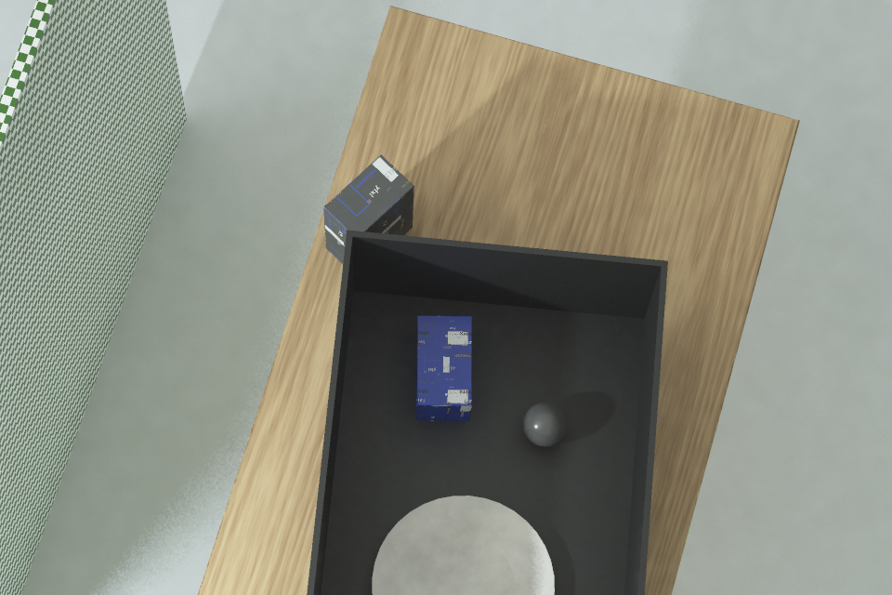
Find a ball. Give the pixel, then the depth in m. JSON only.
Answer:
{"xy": [544, 424], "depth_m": 3.418}

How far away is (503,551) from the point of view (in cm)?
341.8

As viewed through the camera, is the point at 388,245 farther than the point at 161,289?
No

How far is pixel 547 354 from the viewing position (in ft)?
11.499

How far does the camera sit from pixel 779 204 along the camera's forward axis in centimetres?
432.0

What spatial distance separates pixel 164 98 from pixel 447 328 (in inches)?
34.19

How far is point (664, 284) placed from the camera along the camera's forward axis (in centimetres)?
331.0

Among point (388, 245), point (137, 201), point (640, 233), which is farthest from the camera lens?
point (137, 201)

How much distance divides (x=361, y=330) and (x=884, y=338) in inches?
43.26

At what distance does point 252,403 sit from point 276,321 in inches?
5.53

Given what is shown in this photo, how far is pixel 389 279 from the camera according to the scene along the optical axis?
11.370 ft

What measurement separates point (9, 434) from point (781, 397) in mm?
1251

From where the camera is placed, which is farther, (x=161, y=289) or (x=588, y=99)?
(x=161, y=289)

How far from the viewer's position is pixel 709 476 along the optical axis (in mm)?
4178

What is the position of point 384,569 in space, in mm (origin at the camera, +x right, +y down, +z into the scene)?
(-78, 344, 3395)

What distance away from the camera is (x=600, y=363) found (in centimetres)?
350.3

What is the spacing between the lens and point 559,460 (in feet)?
11.357

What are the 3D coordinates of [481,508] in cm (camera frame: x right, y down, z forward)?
(4.6, 26.9, 342.3)
